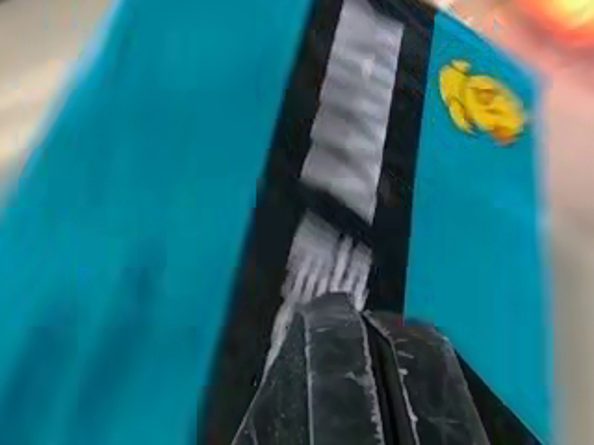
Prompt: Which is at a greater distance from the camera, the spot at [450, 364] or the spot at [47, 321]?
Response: The spot at [47, 321].

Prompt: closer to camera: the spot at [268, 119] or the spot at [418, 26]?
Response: The spot at [268, 119].

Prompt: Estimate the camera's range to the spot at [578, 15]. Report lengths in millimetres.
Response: 337 millimetres.

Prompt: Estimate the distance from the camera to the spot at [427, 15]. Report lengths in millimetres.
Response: 239 millimetres.

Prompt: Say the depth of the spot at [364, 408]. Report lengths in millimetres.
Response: 68 millimetres.

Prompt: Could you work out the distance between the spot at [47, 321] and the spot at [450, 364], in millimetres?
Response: 82 millimetres.

